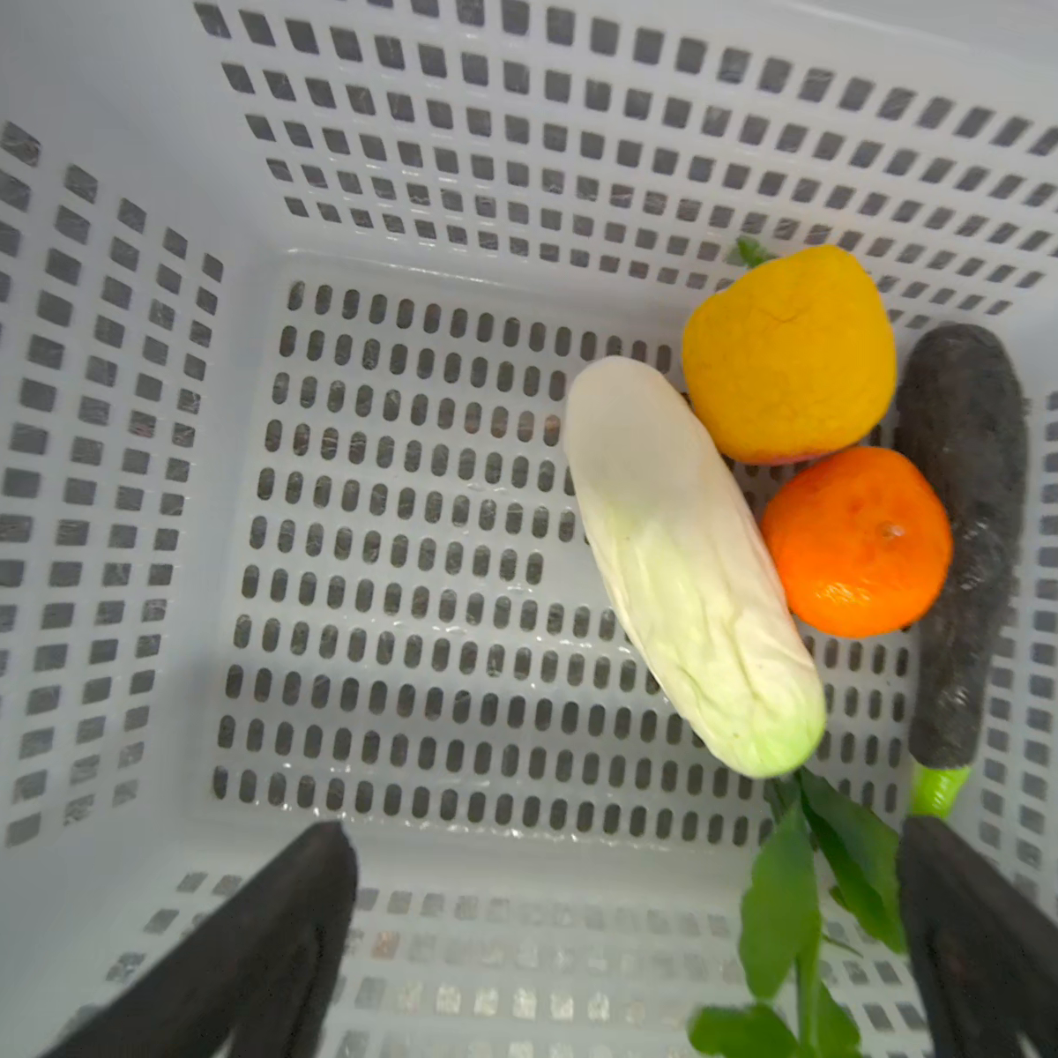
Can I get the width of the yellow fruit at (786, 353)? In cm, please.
6.1 centimetres

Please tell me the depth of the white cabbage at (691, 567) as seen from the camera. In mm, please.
174 millimetres

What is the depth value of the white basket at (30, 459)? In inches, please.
6.1 inches

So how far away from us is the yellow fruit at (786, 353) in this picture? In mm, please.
164 millimetres

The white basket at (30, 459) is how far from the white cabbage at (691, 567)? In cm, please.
17.7 centimetres

